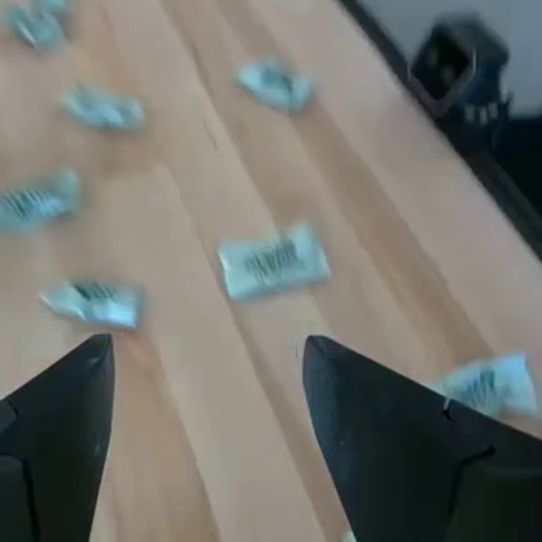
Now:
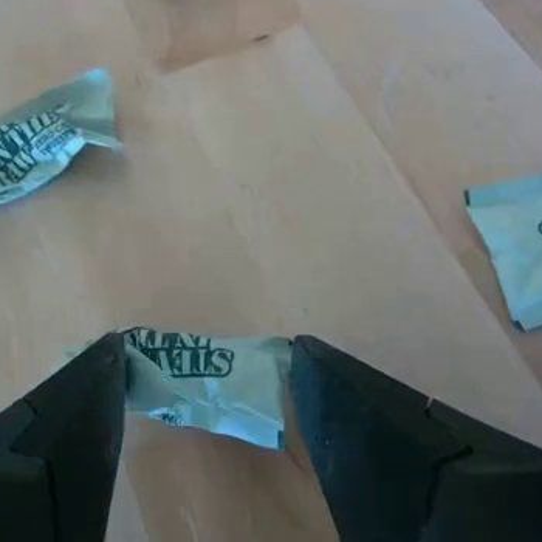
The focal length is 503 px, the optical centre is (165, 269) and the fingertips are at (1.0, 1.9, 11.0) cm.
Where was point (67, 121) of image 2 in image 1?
[55, 193]
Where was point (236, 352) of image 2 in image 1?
[120, 288]
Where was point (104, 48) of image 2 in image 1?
[73, 158]
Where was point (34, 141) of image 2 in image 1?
[39, 200]
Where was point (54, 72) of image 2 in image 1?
[49, 167]
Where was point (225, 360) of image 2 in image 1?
[115, 291]
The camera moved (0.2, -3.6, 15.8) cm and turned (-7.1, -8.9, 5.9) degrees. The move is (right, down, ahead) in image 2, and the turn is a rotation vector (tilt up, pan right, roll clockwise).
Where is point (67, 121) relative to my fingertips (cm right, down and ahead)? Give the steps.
In image 1: (55, 193)
Lens distortion: small
With the camera's turn undone = (55, 193) rotated by (7.1, 8.9, -5.9) degrees = (123, 138)
Parallax in x = 123 − 67 = 56 px
Pixels from centre = 123 − 165 = -42 px
Depth = (focal length × move right − pixels from centre × move ahead) / parallax = (503 × 0.2 − (-42) × 15.8) / 56 = (100.6 − (-663.6)) / 56 = 764.2 / 56 = 13.6 cm
Right of the camera = (x − centre x) × depth / focal length = (67 − 165) × 13.6 / 503 = -2.6 cm
Down from the camera = (y − centre y) × depth / focal length = (121 − 269) × 13.6 / 503 = -4.0 cm
From the fingertips = (right, down, depth) − fingertips = (-2.6, -4.0, 13.6) − (1.0, 1.9, 11.0) = (-3.6, -5.9, 2.6) cm
Between the fingers? no
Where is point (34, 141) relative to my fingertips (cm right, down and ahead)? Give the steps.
In image 1: (39, 200)
Lens distortion: small
With the camera's turn undone = (39, 200) rotated by (7.1, 8.9, -5.9) degrees = (108, 147)
Parallax in x = 108 − 34 = 74 px
Pixels from centre = 108 − 165 = -57 px
Depth = (focal length × move right − pixels from centre × move ahead) / parallax = (503 × 0.2 − (-57) × 15.8) / 74 = (100.6 − (-900.6)) / 74 = 1001.2 / 74 = 13.5 cm
Right of the camera = (x − centre x) × depth / focal length = (34 − 165) × 13.5 / 503 = -3.5 cm
Down from the camera = (y − centre y) × depth / focal length = (141 − 269) × 13.5 / 503 = -3.4 cm
From the fingertips = (right, down, depth) − fingertips = (-3.5, -3.4, 13.5) − (1.0, 1.9, 11.0) = (-4.5, -5.3, 2.5) cm
Between the fingers? no
